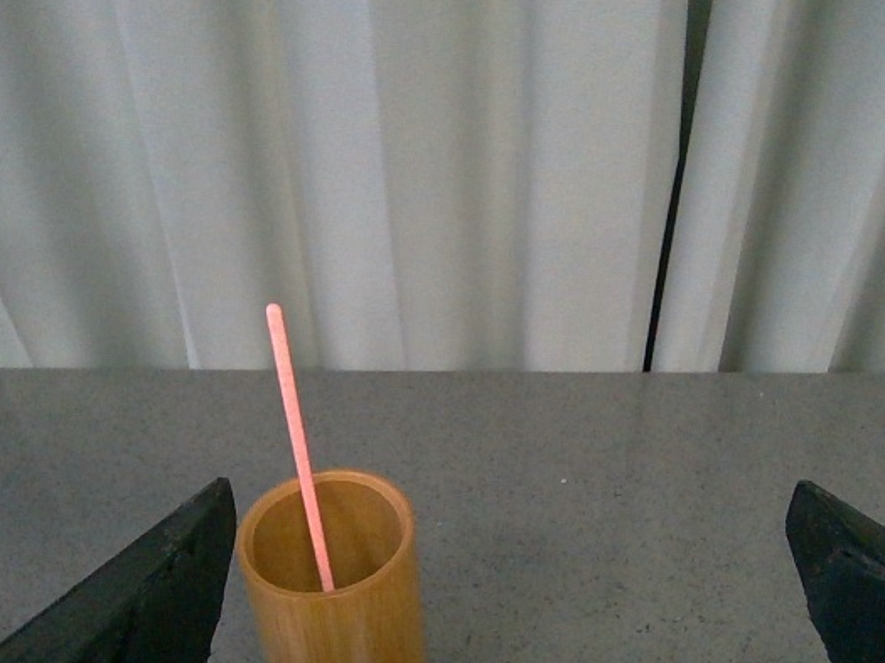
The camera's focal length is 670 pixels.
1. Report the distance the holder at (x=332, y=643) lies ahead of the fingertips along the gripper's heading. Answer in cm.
10.4cm
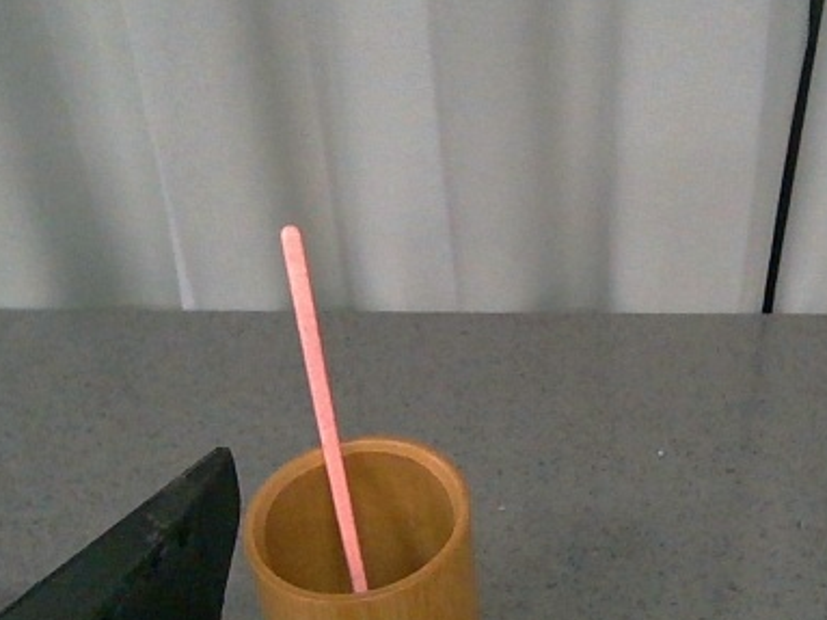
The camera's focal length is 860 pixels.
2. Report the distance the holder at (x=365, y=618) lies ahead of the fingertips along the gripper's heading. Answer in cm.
10.6cm
